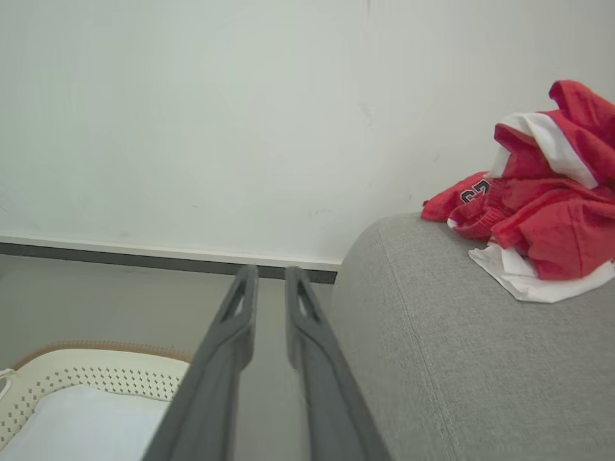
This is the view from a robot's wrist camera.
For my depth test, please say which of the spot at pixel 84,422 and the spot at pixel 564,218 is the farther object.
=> The spot at pixel 84,422
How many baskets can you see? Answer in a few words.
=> Just one basket.
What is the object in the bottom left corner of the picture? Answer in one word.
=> Basket
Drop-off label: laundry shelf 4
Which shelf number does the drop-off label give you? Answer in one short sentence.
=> The label gives shelf number 4.
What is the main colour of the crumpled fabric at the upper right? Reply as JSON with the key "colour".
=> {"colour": "red"}
